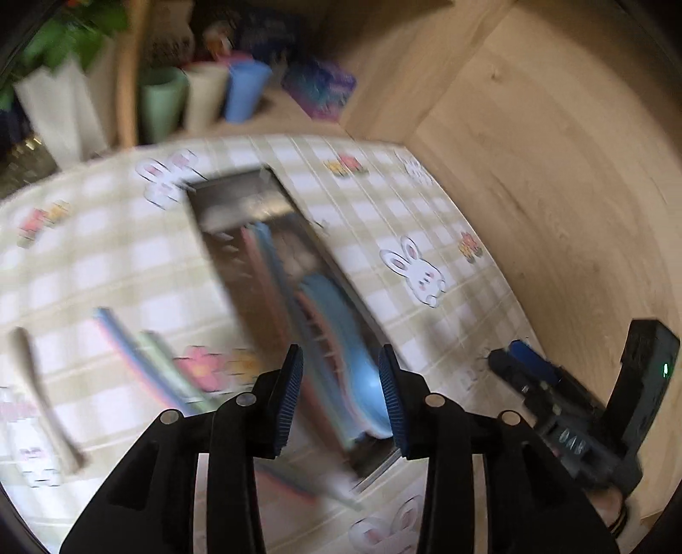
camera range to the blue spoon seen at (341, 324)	20.6 centimeters
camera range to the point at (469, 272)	38.1 centimeters
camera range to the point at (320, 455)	17.3 centimeters
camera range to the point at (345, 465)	17.4 centimeters
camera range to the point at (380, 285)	28.5 centimeters
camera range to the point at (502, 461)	4.8 centimeters
